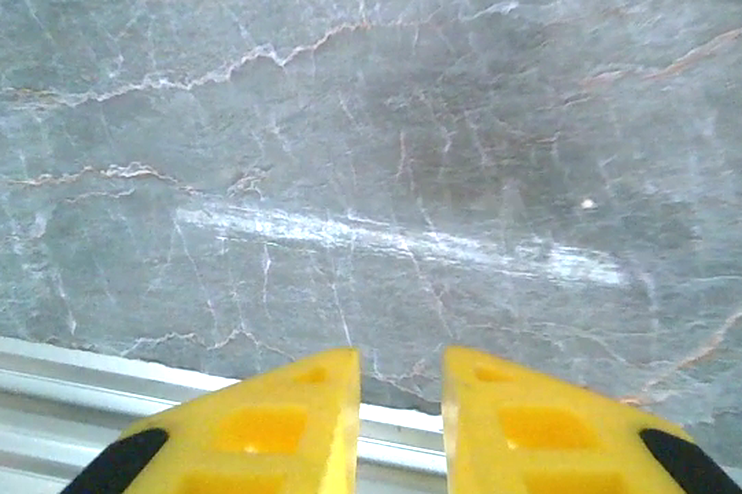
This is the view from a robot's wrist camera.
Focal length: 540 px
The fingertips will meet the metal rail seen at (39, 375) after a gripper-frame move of 12.9 centimeters to the left, 7.5 centimeters down and 6.9 centimeters forward.
